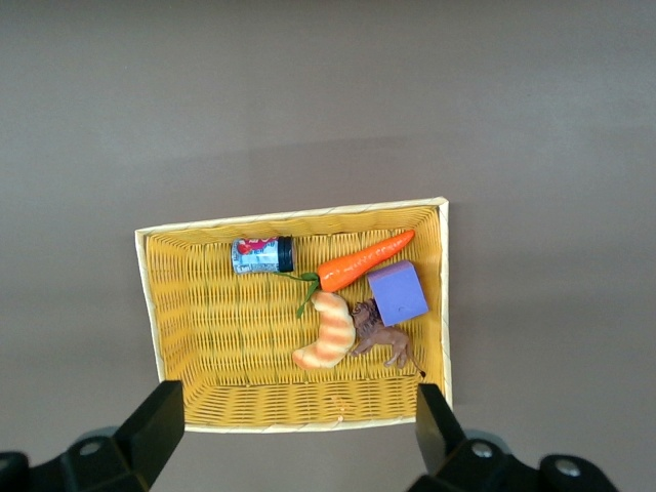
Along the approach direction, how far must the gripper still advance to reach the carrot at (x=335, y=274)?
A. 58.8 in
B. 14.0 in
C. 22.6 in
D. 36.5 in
B.

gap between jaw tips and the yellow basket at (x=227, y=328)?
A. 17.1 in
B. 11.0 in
A.

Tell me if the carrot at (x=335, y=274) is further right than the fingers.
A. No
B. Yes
B.

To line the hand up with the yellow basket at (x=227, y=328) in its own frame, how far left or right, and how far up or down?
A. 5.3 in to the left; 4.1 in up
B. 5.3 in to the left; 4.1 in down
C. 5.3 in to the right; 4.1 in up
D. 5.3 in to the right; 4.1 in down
B.

